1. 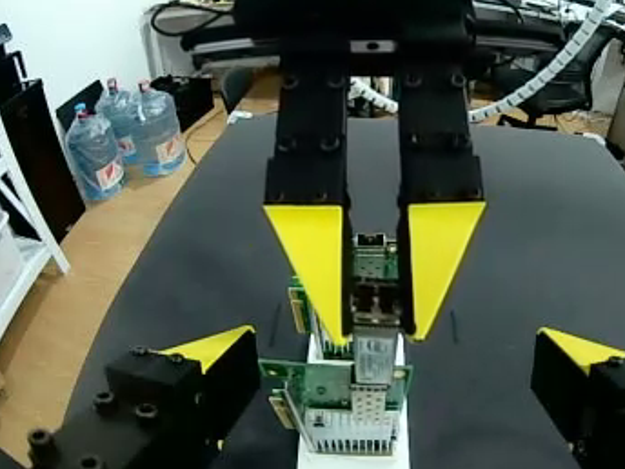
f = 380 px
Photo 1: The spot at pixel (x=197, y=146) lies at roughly 222 cm from the camera.
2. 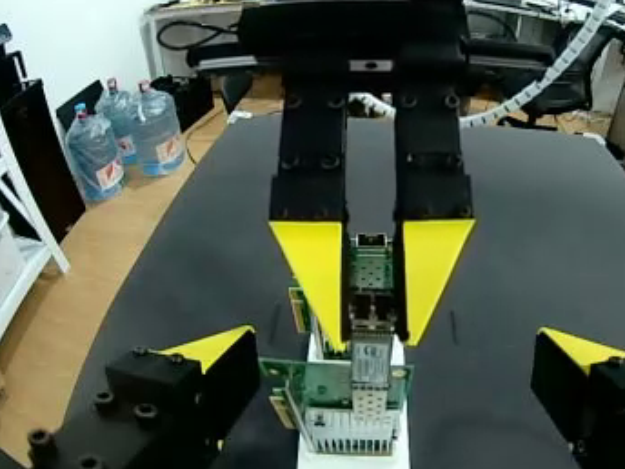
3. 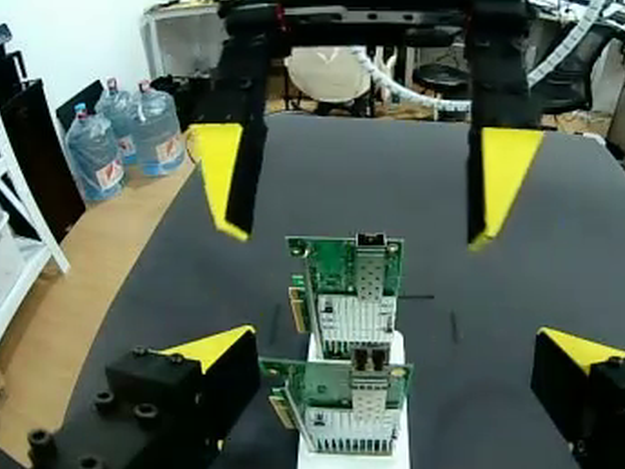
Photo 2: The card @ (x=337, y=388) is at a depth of 17 cm.
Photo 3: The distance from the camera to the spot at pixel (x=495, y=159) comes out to 11 cm.
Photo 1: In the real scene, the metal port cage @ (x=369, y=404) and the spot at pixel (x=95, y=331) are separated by 139 cm, point to point.
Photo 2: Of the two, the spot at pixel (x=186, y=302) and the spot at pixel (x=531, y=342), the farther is the spot at pixel (x=186, y=302).
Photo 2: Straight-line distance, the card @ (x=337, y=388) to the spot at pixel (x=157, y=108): 189 cm.
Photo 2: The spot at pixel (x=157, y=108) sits 174 cm from the camera.
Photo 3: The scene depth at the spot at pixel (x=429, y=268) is 38 cm.
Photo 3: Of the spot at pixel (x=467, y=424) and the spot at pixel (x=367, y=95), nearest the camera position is the spot at pixel (x=467, y=424).
